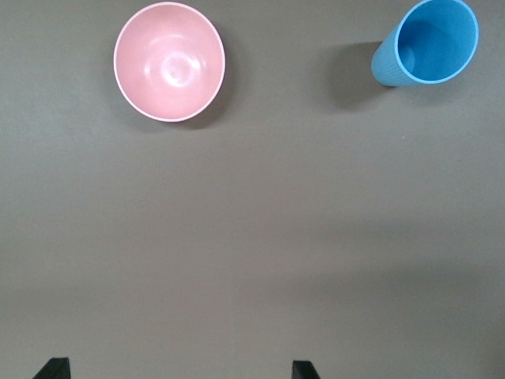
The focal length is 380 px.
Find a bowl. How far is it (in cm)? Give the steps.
Pixel: (169, 50)
Endpoints: (114, 61), (224, 61)
Size in the image = 224 - 114 = 110 px
Actual size ≈ 13.5 cm
Depth = focal length * actual size / size in the image = 380 * 13.5 / 110 = 46.6 cm
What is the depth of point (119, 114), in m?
0.520
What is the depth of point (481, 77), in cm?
48.3
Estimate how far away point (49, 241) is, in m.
0.566
